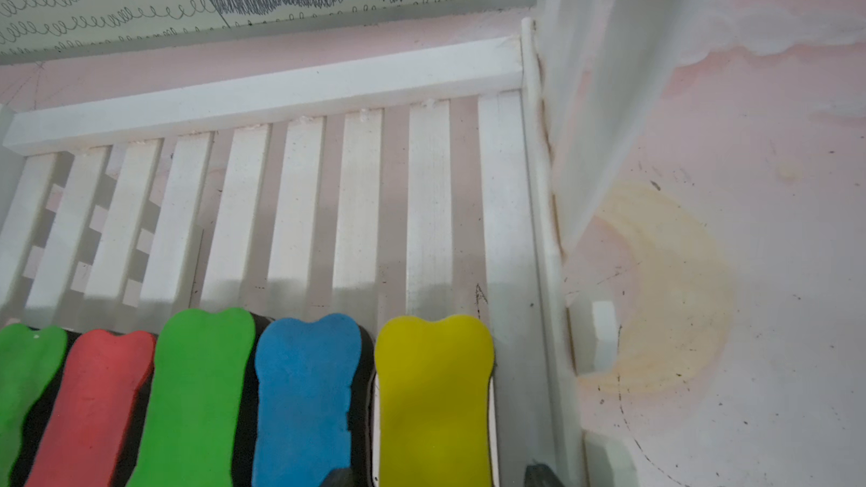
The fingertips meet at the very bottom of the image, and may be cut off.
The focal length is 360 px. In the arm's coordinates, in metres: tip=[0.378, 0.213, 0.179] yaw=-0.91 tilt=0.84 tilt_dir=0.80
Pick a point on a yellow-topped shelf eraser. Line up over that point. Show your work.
Yellow-topped shelf eraser: pixel (434, 451)
Going straight down, the gripper lands at: (441, 481)
Error right in the image: about -0.003 m
Error up in the image: about 0.007 m
Image right, in the arm's axes = (cos(yaw), sin(yaw)) = (cos(-0.91), sin(-0.91)) = (0.614, -0.790)
Image up, in the arm's axes = (-sin(yaw), cos(yaw)) = (0.790, 0.614)
Move = error right * image right + error up * image up = -0.003 * (0.614, -0.790) + 0.007 * (0.790, 0.614) = (0.004, 0.007) m
Target = tip + move = (0.378, 0.213) + (0.004, 0.007) = (0.382, 0.220) m
Length of the move = sqrt(0.004^2 + 0.007^2) = 0.008 m
Lined up before moving (within 0.02 m)? 0.008 < 0.02, so yes
